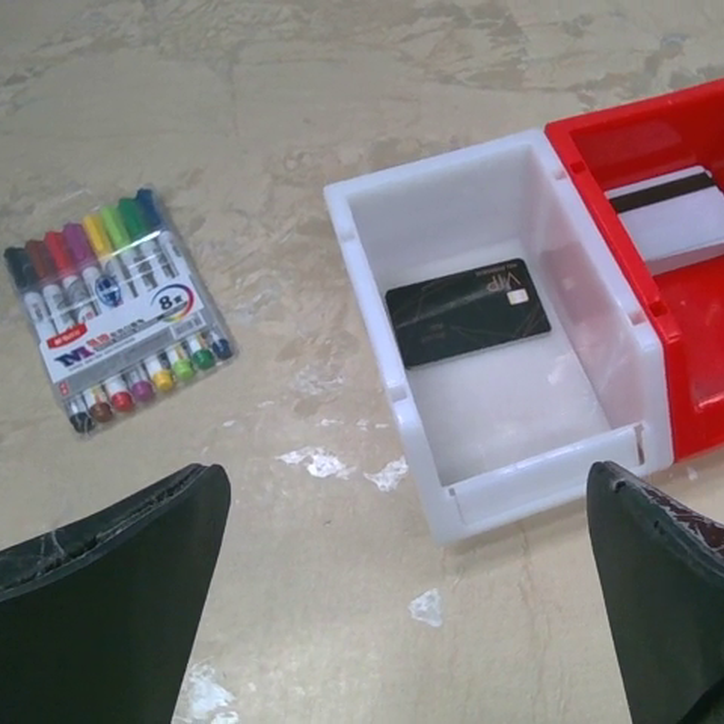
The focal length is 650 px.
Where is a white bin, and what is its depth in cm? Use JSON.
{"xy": [370, 287], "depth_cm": 30.1}
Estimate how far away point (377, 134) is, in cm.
45.1
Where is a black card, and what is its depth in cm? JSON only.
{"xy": [466, 309], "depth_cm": 37.9}
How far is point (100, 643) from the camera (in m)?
0.091
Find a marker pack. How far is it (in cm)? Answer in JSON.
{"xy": [113, 309], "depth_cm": 38.1}
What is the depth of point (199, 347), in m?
0.370
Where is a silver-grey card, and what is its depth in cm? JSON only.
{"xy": [679, 216], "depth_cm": 38.1}
